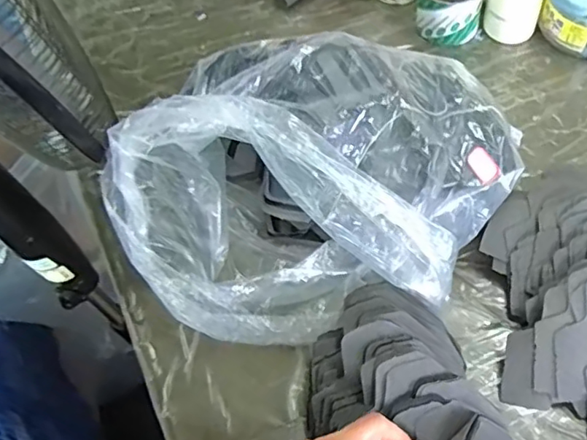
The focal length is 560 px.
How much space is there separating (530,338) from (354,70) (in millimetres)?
274

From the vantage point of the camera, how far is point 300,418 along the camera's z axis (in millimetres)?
463

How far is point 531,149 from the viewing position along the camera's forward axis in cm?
59.2

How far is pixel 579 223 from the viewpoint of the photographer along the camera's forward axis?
0.465m

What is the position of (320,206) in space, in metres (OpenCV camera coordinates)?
(0.024, -0.009, 0.440)

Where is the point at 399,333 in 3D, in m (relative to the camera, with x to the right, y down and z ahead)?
(0.084, 0.089, 0.419)

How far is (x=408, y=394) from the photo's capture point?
38.8cm

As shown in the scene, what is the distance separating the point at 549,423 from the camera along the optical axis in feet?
1.390

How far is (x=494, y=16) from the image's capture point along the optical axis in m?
0.675

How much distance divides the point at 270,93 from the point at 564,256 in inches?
11.53

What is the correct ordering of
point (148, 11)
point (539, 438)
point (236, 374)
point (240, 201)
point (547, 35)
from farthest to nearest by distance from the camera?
point (148, 11)
point (547, 35)
point (240, 201)
point (236, 374)
point (539, 438)

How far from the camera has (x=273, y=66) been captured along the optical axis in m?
0.489

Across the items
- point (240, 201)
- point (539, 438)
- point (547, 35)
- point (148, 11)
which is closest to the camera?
point (539, 438)

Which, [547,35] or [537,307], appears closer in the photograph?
[537,307]

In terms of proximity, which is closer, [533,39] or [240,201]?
[240,201]

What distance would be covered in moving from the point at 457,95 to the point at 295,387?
0.290 m

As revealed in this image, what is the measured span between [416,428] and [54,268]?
21.84 inches

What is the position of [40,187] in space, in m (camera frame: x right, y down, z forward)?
(-0.297, -0.036, 0.756)

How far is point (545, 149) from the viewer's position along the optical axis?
1.936ft

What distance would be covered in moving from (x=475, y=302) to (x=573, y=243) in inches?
4.07

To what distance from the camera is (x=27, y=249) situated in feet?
2.445

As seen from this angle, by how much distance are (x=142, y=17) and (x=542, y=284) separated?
2.061 feet

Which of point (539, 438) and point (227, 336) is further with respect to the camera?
point (227, 336)
